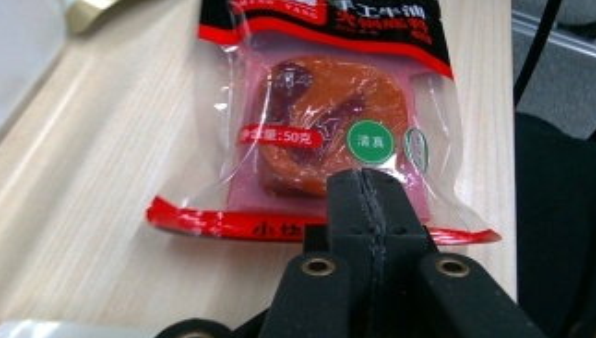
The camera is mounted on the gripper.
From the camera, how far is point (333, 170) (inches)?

~5.2 inches.

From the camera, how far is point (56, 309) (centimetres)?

~12.6 centimetres.

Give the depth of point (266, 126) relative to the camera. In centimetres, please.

~13.9 centimetres.

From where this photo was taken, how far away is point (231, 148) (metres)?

~0.148 metres.

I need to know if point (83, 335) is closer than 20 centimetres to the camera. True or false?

True.

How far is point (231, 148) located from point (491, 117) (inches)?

~4.7 inches.

